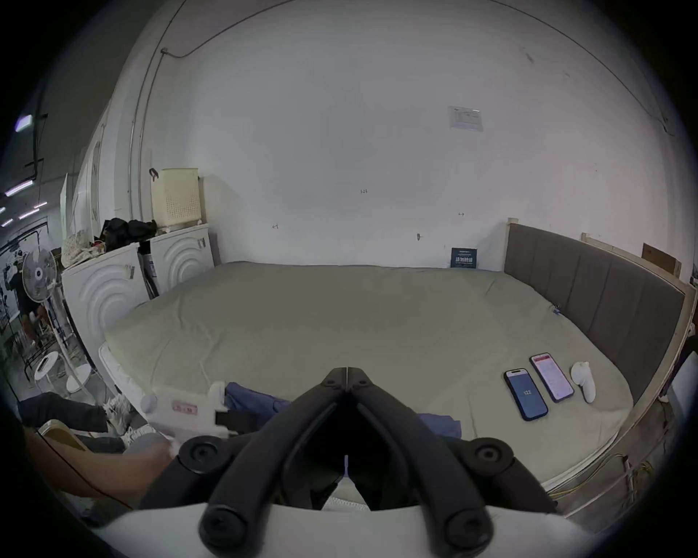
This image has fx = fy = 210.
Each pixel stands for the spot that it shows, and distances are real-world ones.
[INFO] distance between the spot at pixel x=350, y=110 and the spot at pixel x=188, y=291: 1.437 meters
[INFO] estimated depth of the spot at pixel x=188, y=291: 0.906 meters
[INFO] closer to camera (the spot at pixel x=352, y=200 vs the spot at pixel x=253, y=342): The spot at pixel x=253, y=342
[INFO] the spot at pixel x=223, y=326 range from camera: 0.620 meters
